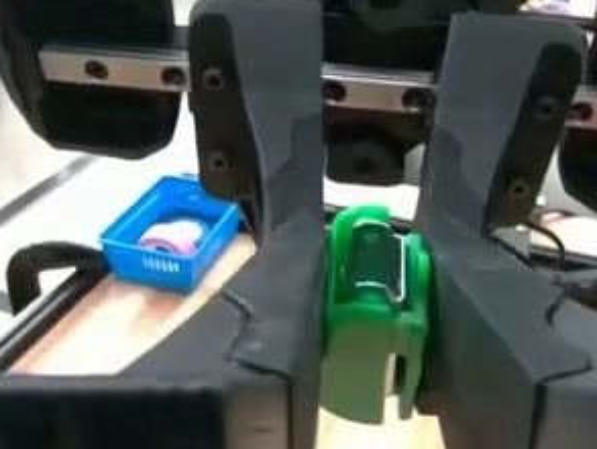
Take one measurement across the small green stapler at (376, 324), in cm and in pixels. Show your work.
Actual size ~ 3.2 cm
Opposite edges: (371, 423), (382, 207)
Apparent size = sqrt((382 - 371)**2 + (423 - 207)**2) = 216 px
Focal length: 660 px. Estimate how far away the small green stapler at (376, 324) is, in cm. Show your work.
Distance = focal length * actual size / apparent size = 660 * 3.2 / 216 = 9.8 cm
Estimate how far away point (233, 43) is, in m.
0.15
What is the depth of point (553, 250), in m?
0.80
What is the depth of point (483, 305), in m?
0.07
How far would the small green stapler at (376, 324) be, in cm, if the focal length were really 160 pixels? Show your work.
Distance = focal length * actual size / apparent size = 160 * 3.2 / 216 = 2.4 cm
